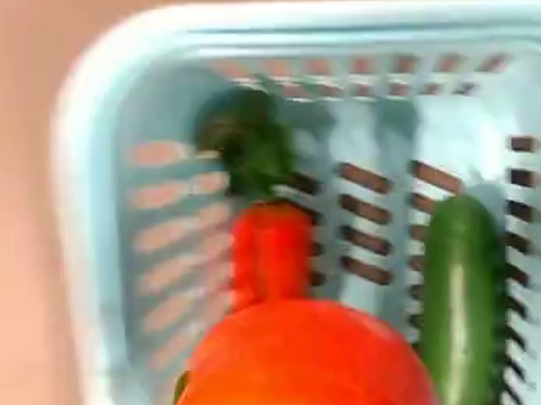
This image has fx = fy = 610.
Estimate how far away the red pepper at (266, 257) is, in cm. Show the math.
True size ≈ 4.1 cm
Endpoints: (233, 257), (309, 257)
Size in pixels = 309 - 233 = 76 px
Depth = focal length · true size / size in pixels = 610 · 4.1 / 76 = 32.9 cm
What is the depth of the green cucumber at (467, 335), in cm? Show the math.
True size ≈ 4.8 cm
Endpoints: (420, 332), (507, 338)
Size in pixels = √((507 - 420)² + (338 - 332)²) = 87 px
Depth = focal length · true size / size in pixels = 610 · 4.8 / 87 = 33.7 cm
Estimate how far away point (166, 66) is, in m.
0.204
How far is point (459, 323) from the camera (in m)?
0.326
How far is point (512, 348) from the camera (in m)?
0.330
